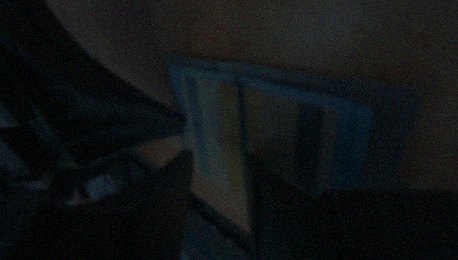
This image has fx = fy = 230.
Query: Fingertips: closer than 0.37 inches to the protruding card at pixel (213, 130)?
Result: nope
